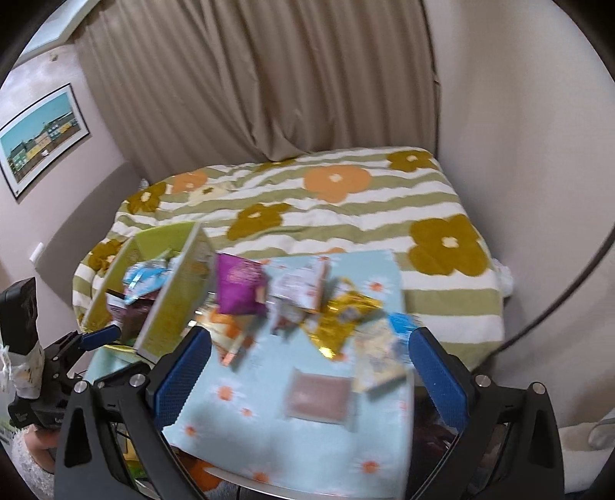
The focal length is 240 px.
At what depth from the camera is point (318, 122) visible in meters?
1.112

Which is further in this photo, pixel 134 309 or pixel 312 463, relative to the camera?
pixel 134 309

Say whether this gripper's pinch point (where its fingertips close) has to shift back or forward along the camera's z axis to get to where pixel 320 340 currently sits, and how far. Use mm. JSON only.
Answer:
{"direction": "forward", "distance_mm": 194}

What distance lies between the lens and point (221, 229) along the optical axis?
90.8cm

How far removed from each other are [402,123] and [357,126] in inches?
10.02

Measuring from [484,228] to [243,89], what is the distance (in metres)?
1.295

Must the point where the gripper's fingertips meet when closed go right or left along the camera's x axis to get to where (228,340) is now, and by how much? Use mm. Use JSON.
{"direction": "left", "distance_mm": 117}

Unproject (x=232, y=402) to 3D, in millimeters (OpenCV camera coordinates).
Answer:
(-112, 209, 294)

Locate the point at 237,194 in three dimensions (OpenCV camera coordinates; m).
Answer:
(-0.324, -0.315, 1.029)

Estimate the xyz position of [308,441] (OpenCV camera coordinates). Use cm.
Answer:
(0.1, 22.9, 24.0)

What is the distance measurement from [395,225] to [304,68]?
0.925 m

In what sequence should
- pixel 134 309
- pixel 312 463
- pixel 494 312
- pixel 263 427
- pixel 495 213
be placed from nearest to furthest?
pixel 312 463 < pixel 263 427 < pixel 134 309 < pixel 494 312 < pixel 495 213

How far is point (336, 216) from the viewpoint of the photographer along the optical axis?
2.554ft

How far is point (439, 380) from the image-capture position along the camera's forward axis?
0.244ft

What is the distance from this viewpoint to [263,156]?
1283mm

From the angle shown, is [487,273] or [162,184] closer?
[487,273]

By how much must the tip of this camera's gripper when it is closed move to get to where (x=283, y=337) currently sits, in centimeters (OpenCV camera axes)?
(-3.9, 7.9, 22.4)

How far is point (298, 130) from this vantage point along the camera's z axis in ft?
3.747

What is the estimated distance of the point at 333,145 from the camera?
123.3 cm

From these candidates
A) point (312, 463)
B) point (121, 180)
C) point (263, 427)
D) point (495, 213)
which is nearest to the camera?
point (312, 463)

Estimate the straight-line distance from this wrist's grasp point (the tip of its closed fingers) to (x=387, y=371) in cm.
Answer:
15.9

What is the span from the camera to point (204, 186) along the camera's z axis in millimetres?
1147

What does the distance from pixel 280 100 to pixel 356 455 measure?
4.506 feet

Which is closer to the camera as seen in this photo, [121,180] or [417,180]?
[417,180]

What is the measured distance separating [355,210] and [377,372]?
0.635m

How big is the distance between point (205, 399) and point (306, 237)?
1.870 feet

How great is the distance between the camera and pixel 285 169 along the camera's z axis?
1.031 m
